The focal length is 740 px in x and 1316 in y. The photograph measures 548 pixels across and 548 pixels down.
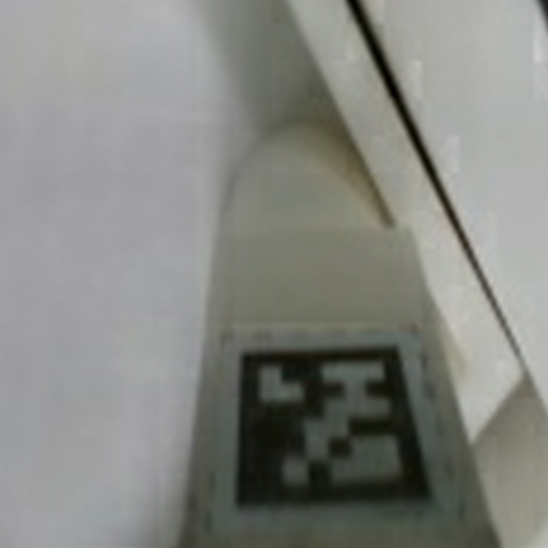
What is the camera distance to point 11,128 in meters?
0.141

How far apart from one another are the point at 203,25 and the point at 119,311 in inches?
1.47

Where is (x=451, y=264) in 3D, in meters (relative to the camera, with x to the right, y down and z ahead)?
(0.030, -0.001, 0.125)

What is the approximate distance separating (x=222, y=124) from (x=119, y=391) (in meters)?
0.039

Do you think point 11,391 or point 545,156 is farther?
point 11,391

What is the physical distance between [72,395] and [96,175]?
0.028 metres

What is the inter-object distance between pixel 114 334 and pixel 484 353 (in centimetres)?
7.2

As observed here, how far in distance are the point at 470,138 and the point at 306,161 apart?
2.6 cm

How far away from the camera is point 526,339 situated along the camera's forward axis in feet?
0.413

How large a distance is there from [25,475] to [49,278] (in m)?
0.026

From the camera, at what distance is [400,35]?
0.374ft

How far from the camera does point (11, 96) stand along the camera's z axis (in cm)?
14.0

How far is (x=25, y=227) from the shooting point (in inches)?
5.72

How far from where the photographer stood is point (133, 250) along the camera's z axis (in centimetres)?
14.7

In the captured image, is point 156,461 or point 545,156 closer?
point 545,156

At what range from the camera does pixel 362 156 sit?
12.1 cm

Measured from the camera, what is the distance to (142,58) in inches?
5.48

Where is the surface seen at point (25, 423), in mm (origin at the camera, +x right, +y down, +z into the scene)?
(-51, 17, 154)

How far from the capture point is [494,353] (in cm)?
13.2

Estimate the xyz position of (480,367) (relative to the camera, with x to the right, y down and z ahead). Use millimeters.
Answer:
(37, 10, 134)
